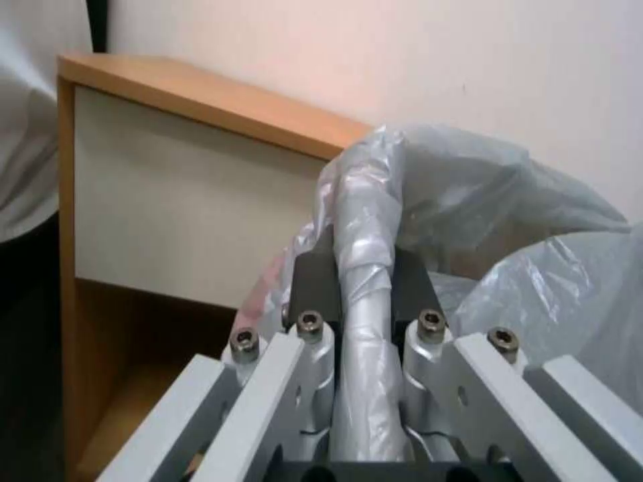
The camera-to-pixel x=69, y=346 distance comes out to 36.2 cm.
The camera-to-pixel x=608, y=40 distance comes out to 67.4 cm.
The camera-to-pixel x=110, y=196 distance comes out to 31.8 cm.
